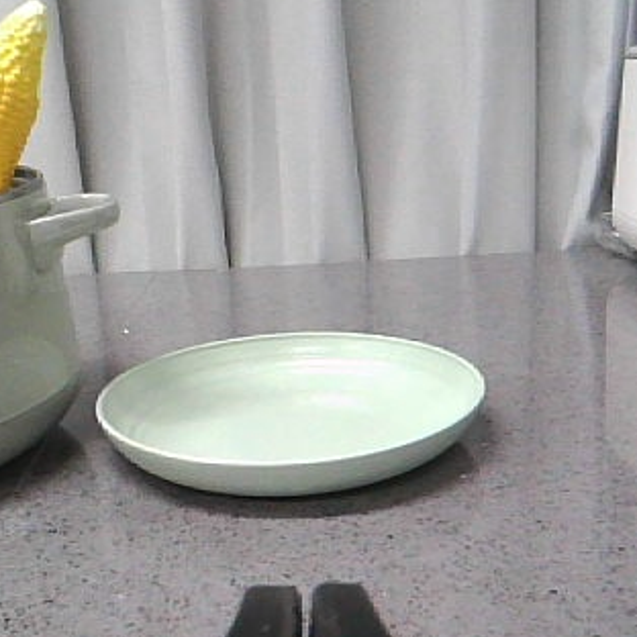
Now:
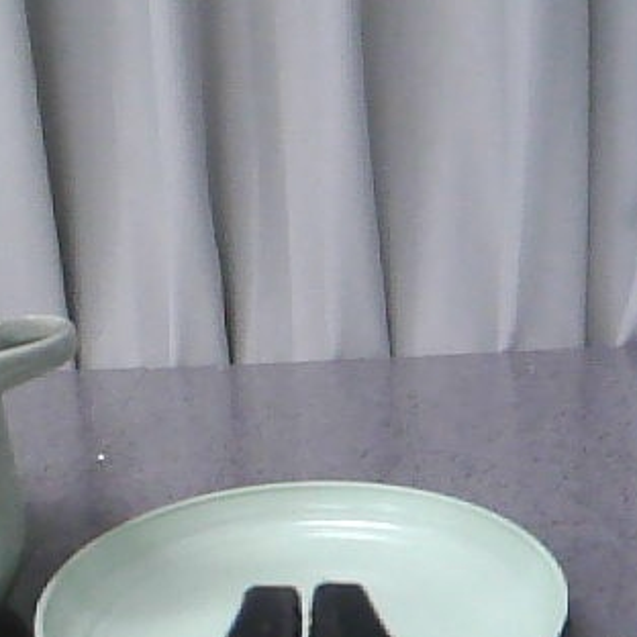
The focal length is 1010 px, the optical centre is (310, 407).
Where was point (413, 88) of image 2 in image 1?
[385, 26]
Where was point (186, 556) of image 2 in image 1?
[202, 384]
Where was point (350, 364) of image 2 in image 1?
[332, 266]
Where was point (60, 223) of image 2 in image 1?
[81, 146]
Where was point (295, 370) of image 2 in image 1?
[285, 273]
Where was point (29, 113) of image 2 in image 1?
[55, 49]
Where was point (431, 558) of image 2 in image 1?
[389, 381]
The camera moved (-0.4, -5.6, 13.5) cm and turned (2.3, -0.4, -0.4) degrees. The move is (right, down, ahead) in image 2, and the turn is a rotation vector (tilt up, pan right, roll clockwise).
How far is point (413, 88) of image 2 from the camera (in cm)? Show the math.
Match in image 1: (385, 26)
Lens distortion: small
With the camera's turn undone = (385, 26) rotated by (-2.3, 0.4, 0.4) degrees = (393, 72)
Disparity in x = 393 − 413 = -20 px
Pixels from centre = 393 − 310 = 83 px
Depth = (focal length × move right − pixels from centre × move ahead) / disparity = (1010 × (-0.4) − 83 × 13.5) / (-20) = (-404 − 1120.5) / (-20) = -1524.5 / (-20) = 76.2 cm
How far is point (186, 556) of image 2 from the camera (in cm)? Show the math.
Match in image 1: (202, 384)
Lens distortion: small
With the camera's turn undone = (202, 384) rotated by (-2.3, 0.4, 0.4) degrees = (209, 424)
Disparity in y = 424 − 556 = -132 px
Pixels from centre = 424 − 407 = 17 px
Depth = (focal length × move down − pixels from centre × move ahead) / disparity = (1010 × (-5.6) − 17 × 13.5) / (-132) = (-5656 − 229.5) / (-132) = -5885.5 / (-132) = 44.6 cm
